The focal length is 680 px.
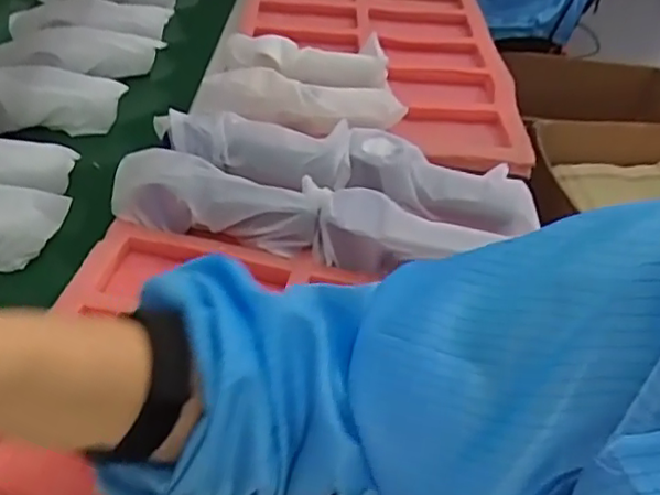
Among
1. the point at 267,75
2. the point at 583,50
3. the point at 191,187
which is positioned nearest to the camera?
the point at 191,187

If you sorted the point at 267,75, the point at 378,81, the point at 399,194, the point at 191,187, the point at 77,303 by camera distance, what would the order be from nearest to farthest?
the point at 77,303
the point at 191,187
the point at 399,194
the point at 267,75
the point at 378,81

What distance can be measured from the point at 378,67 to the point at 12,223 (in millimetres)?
428

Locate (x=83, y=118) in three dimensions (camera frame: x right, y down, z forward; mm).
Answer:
(-261, -137, 696)

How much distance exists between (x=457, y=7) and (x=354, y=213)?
1.968 feet

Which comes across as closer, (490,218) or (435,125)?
(490,218)

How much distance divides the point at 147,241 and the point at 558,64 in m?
1.286

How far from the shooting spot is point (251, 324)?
33.4 centimetres

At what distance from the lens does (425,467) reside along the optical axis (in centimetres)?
28.8

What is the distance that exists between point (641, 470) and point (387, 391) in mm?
113

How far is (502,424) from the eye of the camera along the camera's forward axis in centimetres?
26.3

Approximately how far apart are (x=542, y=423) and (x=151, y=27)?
2.364 ft

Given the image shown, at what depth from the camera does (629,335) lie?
9.17 inches

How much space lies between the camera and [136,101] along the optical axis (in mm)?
816

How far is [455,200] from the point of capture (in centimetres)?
58.6

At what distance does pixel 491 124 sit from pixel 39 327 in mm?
599

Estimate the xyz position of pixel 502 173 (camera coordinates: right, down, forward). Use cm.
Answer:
(15.3, -6.6, 63.2)

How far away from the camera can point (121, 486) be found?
1.075 ft

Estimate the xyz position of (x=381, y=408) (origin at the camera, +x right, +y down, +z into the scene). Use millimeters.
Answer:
(22, 70, 301)

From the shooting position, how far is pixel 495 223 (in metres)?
0.576

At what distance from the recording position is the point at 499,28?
145.8 cm

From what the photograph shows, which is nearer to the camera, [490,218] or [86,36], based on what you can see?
[490,218]

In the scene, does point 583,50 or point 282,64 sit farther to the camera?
point 583,50
